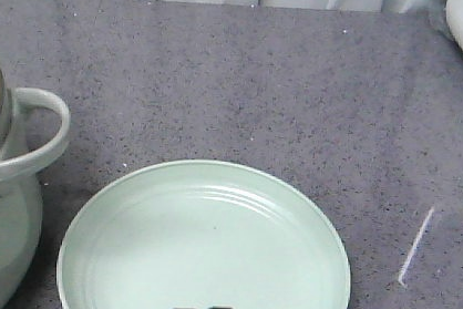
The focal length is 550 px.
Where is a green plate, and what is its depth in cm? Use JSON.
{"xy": [199, 235], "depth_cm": 41.2}
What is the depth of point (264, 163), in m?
0.481
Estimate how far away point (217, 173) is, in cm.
43.6
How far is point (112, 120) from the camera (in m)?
0.515
